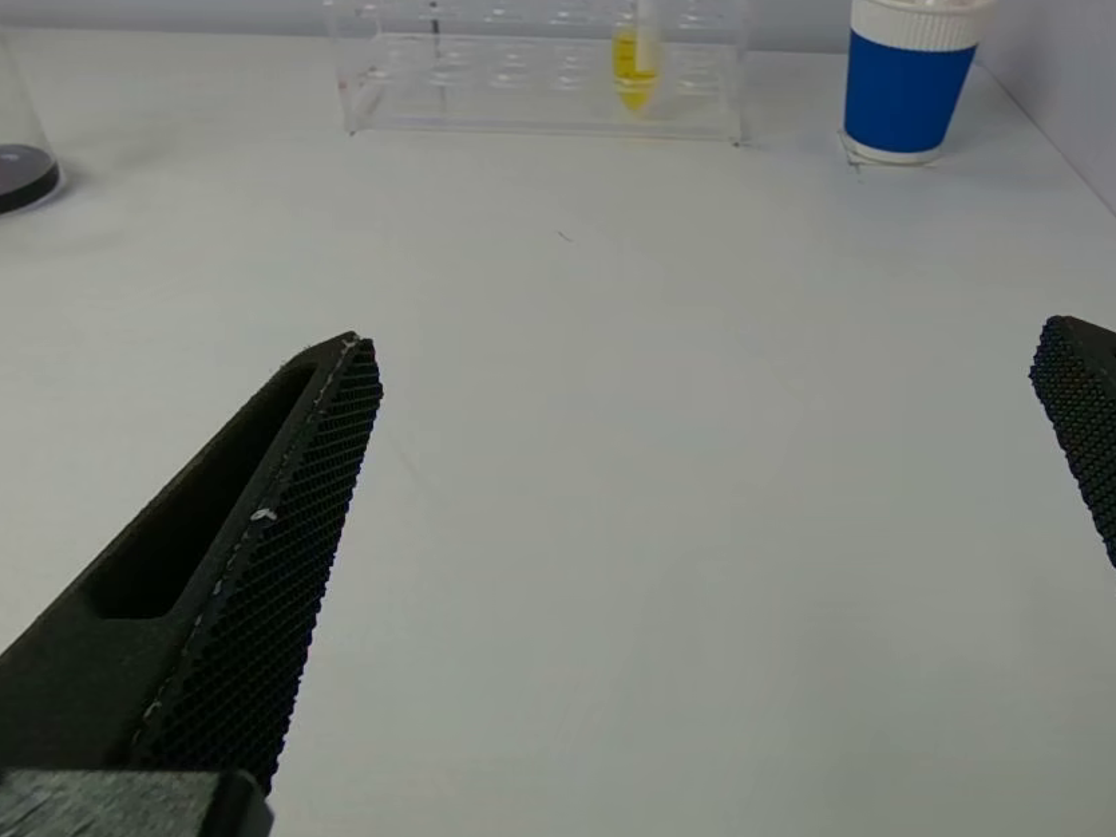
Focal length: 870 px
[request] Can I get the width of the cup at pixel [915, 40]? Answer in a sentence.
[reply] To grasp the cup at pixel [915, 40], the gripper must open about 6.3 centimetres.
